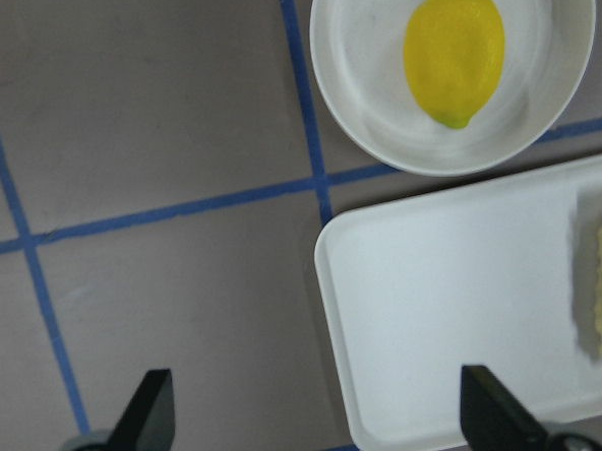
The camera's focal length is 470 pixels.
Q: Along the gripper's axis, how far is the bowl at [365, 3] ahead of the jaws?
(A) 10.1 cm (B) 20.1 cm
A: (B) 20.1 cm
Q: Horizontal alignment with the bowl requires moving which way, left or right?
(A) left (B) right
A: (B) right
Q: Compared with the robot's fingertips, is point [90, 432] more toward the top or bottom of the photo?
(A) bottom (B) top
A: (A) bottom
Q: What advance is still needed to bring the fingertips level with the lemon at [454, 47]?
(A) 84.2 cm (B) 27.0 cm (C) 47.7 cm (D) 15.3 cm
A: (D) 15.3 cm
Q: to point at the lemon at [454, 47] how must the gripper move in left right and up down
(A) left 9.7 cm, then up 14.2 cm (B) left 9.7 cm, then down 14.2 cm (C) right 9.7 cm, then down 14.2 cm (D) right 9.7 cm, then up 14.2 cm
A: (D) right 9.7 cm, then up 14.2 cm
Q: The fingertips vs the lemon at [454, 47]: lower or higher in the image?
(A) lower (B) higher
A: (A) lower
